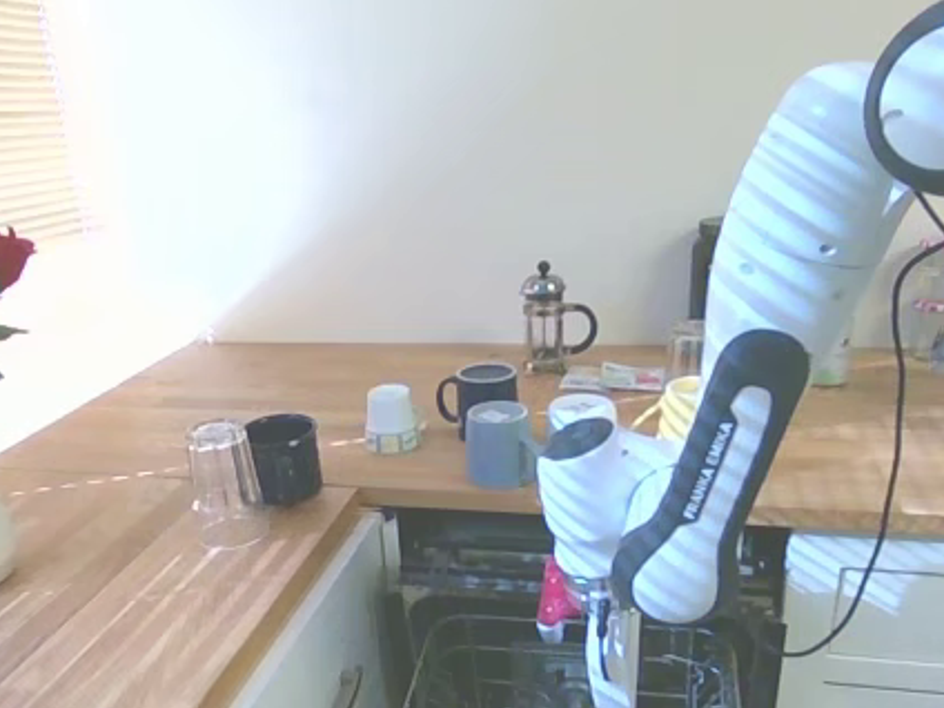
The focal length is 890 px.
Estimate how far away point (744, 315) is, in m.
0.62
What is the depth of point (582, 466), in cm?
76.3
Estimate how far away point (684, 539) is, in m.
0.67
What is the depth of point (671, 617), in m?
0.70
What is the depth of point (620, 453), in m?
0.77
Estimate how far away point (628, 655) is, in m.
0.84
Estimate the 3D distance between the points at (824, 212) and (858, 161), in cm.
3.5
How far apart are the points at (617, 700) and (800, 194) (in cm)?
46.5
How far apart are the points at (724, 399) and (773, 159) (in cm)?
16.1
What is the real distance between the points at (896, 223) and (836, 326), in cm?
7.5
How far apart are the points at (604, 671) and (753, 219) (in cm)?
40.7
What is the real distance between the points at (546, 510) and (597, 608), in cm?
10.7
